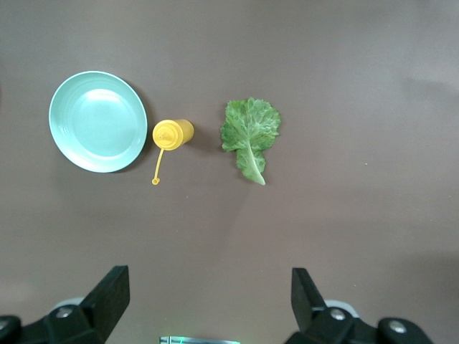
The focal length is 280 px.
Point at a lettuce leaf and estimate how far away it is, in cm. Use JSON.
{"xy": [249, 132], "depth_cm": 54.7}
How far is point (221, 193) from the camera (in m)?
0.596
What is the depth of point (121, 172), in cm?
59.4
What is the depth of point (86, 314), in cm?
11.2
